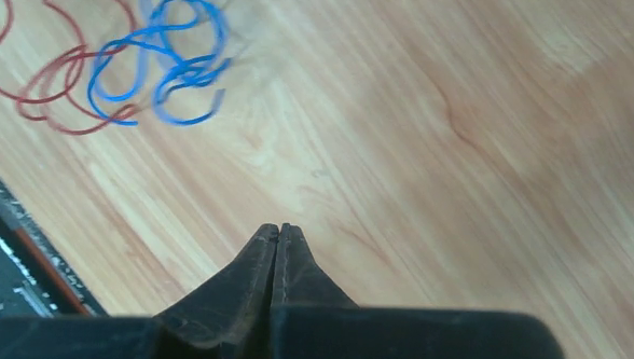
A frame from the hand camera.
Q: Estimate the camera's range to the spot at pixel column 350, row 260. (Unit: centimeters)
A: 22.3
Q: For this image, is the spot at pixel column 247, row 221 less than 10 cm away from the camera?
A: no
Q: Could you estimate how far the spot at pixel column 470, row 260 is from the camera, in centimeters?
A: 20.3
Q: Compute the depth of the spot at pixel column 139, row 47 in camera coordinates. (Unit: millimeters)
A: 223
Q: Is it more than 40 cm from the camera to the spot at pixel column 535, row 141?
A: no
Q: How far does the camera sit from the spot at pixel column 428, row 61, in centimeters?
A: 18.2
